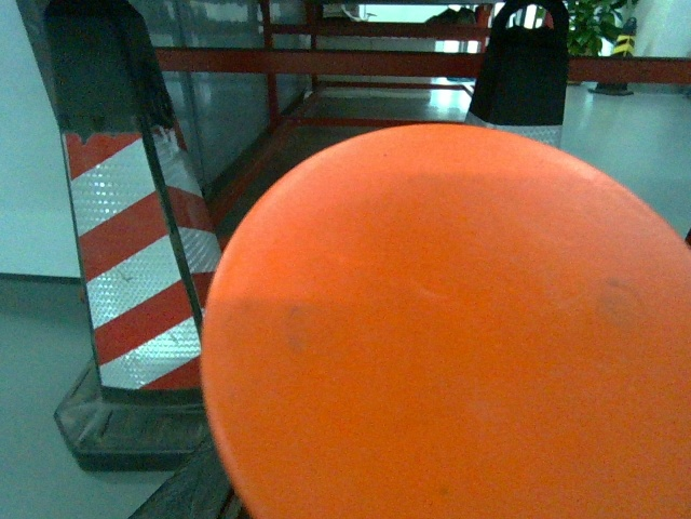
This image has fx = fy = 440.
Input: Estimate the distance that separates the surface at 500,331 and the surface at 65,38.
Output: 24.1 inches
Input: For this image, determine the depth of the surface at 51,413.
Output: 31.0 inches
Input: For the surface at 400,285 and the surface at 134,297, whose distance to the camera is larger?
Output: The surface at 134,297
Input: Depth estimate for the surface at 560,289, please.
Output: 2.6 inches
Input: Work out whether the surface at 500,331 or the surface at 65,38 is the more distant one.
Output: The surface at 65,38
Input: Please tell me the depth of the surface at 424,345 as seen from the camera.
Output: 2.5 inches
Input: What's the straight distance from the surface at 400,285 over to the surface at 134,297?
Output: 25.7 inches
